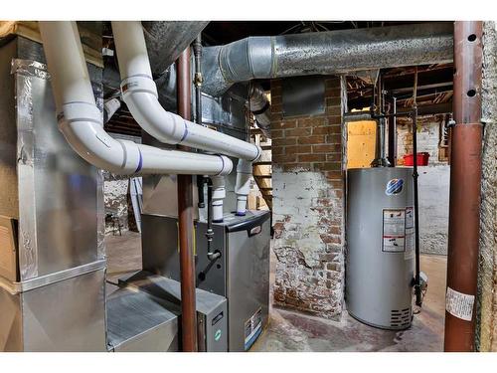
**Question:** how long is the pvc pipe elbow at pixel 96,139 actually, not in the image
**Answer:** approx. 0.29m

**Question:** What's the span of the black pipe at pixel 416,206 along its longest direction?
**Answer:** approx. 1.35m

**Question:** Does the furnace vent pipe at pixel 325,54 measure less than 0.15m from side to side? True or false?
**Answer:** false

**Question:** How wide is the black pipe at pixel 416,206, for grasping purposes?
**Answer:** approx. 0.03m

